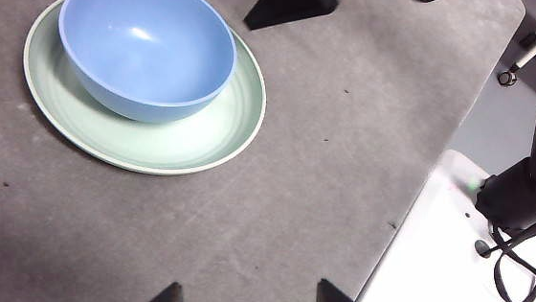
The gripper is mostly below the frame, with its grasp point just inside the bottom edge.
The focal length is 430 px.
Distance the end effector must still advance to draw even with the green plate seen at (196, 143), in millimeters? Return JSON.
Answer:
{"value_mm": 264}
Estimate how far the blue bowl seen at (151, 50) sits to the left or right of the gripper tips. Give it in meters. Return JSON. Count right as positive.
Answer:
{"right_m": -0.093}
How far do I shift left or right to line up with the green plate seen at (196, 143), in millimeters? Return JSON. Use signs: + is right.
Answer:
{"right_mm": -49}
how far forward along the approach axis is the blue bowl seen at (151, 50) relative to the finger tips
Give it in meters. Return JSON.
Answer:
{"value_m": 0.316}
